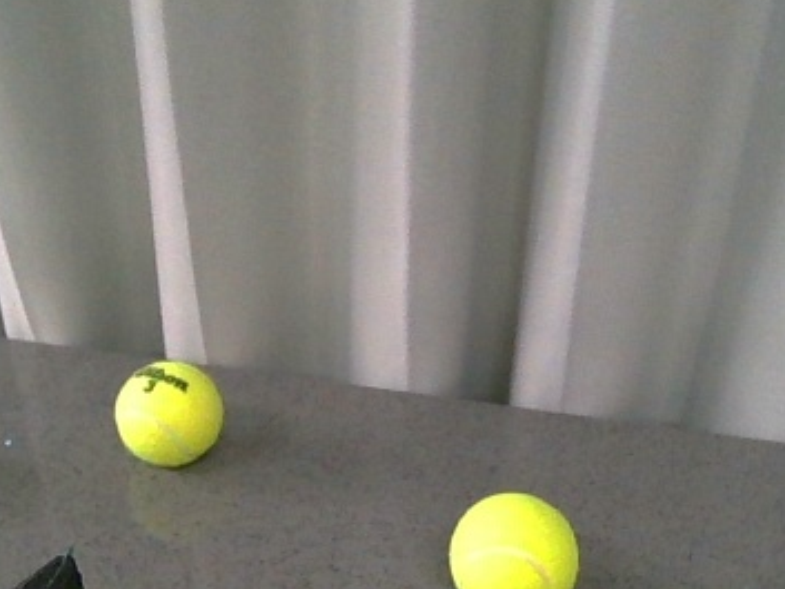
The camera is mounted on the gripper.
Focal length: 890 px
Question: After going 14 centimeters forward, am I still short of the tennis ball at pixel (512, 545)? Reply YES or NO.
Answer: YES

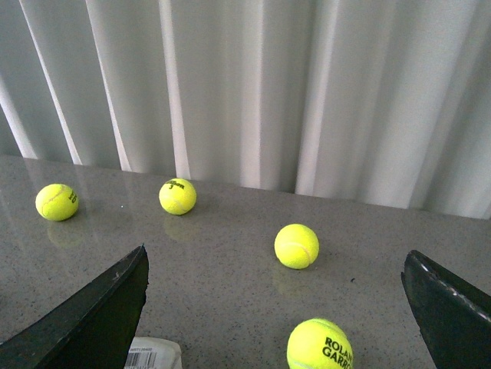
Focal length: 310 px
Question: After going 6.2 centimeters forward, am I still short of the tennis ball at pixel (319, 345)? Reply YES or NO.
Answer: YES

